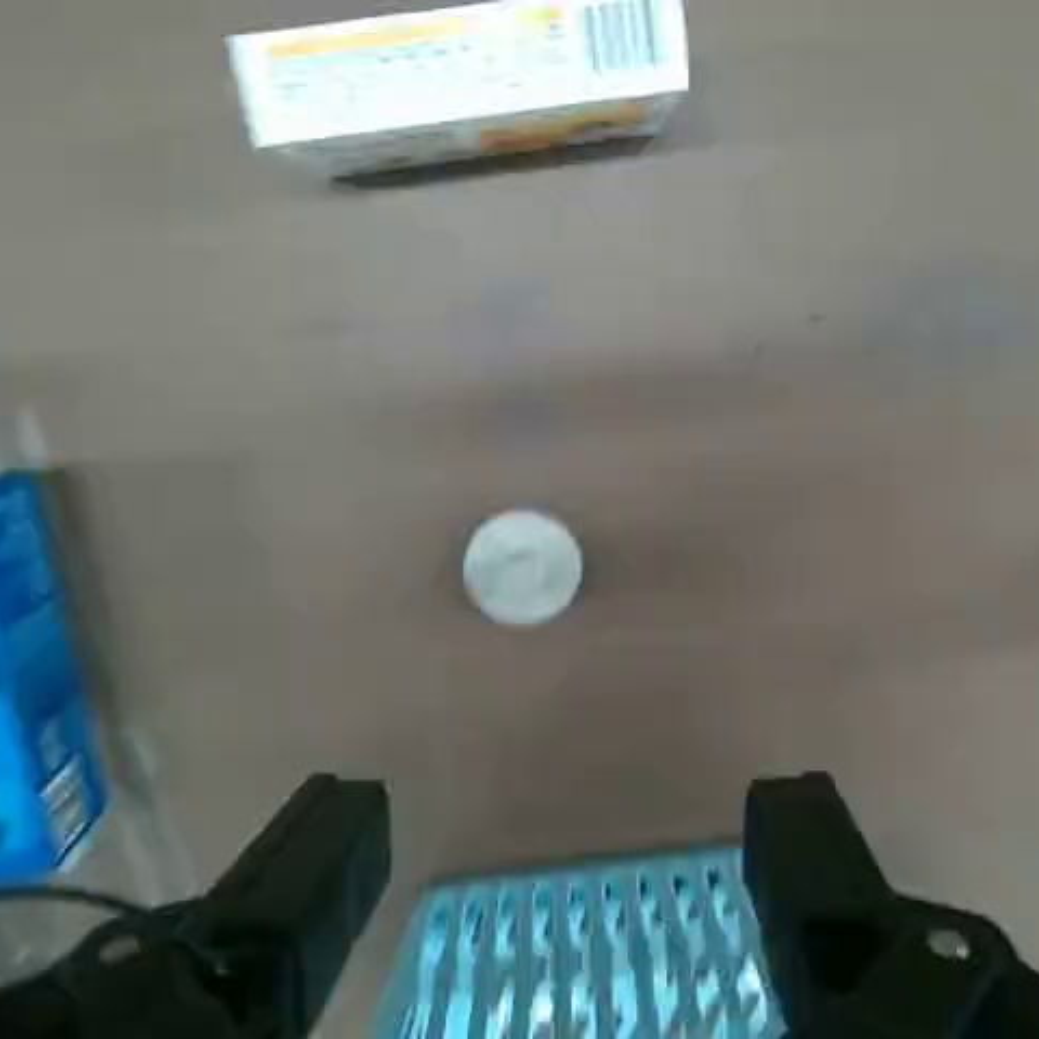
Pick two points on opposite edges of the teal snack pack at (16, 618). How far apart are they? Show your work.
Actual size ≈ 18.2 cm
Edge pixels: (16, 472), (16, 882)
Apparent size = 882 − 472 = 410 px
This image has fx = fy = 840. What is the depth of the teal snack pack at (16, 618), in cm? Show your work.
Depth = focal length × actual size ÷ apparent size = 840 × 18.2 ÷ 410 = 37.3 cm
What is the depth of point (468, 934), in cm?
43.5
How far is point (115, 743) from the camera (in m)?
0.45
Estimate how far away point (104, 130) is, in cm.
37.0
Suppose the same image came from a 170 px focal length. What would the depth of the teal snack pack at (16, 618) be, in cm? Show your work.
Depth = focal length × actual size ÷ apparent size = 170 × 18.2 ÷ 410 = 7.5 cm
